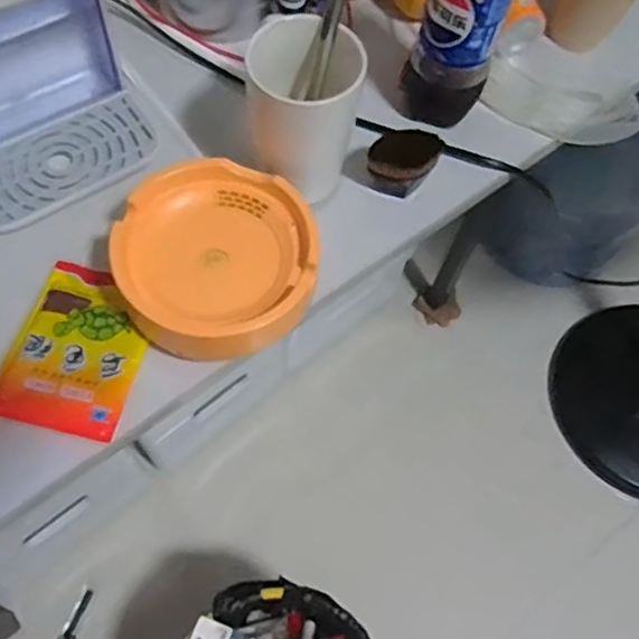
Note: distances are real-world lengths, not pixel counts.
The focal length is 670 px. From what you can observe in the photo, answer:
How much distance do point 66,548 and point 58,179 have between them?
27.86 inches

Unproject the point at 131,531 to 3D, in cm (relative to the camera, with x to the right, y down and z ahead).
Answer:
(-30.3, 34.2, 106.0)

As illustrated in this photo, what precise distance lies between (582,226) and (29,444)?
0.94 metres

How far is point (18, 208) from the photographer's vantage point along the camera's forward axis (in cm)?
49.3

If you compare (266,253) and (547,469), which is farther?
(547,469)

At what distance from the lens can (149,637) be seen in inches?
39.98

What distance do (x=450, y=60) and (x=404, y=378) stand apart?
2.664ft

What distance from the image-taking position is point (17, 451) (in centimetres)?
42.0

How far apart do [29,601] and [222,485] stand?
0.34 meters

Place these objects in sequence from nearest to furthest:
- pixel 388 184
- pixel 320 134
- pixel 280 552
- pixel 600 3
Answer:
pixel 320 134 < pixel 388 184 < pixel 600 3 < pixel 280 552

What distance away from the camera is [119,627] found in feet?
3.32

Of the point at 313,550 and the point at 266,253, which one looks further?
the point at 313,550

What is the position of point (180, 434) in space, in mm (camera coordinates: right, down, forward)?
(-219, 182, 1045)

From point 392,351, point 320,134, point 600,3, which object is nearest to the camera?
point 320,134

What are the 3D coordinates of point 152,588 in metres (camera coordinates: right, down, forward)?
(-0.265, 0.427, 1.040)

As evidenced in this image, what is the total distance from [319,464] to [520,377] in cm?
40.5

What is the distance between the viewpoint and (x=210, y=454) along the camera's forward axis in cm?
112.6

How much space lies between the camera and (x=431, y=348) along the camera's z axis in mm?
1267

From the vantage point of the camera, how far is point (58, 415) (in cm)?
43.0

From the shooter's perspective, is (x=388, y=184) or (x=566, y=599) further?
(x=566, y=599)

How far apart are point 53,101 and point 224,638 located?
0.61 m

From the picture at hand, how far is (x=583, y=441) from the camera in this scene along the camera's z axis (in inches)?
49.16

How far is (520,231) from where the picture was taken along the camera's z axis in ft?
3.87
